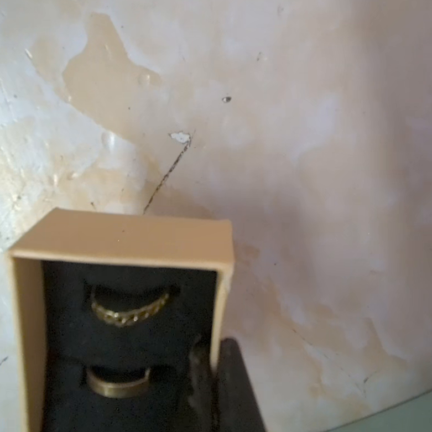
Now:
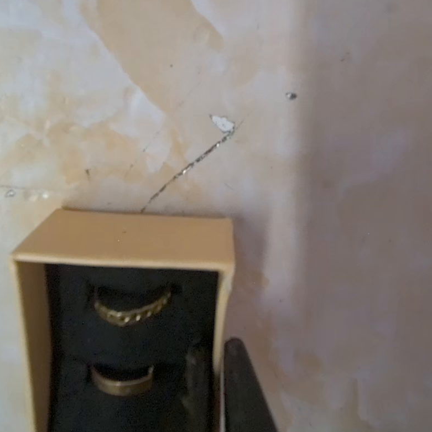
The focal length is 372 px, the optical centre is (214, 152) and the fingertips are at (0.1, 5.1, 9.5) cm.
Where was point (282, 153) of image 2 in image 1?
[234, 144]
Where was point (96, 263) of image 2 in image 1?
[93, 260]
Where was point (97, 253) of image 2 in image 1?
[94, 251]
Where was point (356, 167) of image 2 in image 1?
[300, 137]
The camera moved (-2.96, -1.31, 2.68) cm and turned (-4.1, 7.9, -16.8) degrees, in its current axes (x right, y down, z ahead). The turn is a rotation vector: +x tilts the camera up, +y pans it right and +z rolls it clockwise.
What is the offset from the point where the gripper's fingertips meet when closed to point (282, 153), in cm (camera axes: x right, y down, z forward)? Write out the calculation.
Match in image 1: (234, 144)
Lens distortion: small
Corrected for the turn = (234, 144) rotated by (4.1, -7.9, 16.8) degrees = (189, 116)
Disparity in x = 189 - 282 = -93 px
Pixels from centre = 189 - 214 = -25 px
Depth = (focal length * move right - pixels from centre * move ahead) / disparity = (372 * (-2.96) - (-25) * 2.68) / (-93) = (-1101.12 - (-67)) / (-93) = -1034.12 / (-93) = 11.1 cm
Right of the camera = (x - centre x) * depth / focal length = (282 - 214) * 11.1 / 372 = 2.0 cm
Down from the camera = (y - centre y) * depth / focal length = (153 - 152) * 11.1 / 372 = 0.0 cm
Offset = (right, down, depth) - fingertips = (2.0, 0.0, 11.1) - (0.1, 5.1, 9.5) = (1.9, -5.1, 1.6) cm
Is that point where the fingertips would close? no
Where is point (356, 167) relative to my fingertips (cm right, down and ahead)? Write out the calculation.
Match in image 1: (300, 137)
Lens distortion: small
Corrected for the turn = (300, 137) rotated by (4.1, -7.9, 16.8) degrees = (253, 129)
Disparity in x = 253 - 356 = -103 px
Pixels from centre = 253 - 214 = 39 px
Depth = (focal length * move right - pixels from centre * move ahead) / disparity = (372 * (-2.96) - 39 * 2.68) / (-103) = (-1101.12 - 104.52) / (-103) = -1205.64 / (-103) = 11.7 cm
Right of the camera = (x - centre x) * depth / focal length = (356 - 214) * 11.7 / 372 = 4.5 cm
Down from the camera = (y - centre y) * depth / focal length = (167 - 152) * 11.7 / 372 = 0.5 cm
Offset = (right, down, depth) - fingertips = (4.5, 0.5, 11.7) - (0.1, 5.1, 9.5) = (4.4, -4.6, 2.2) cm
Is that point where the fingertips would close? no
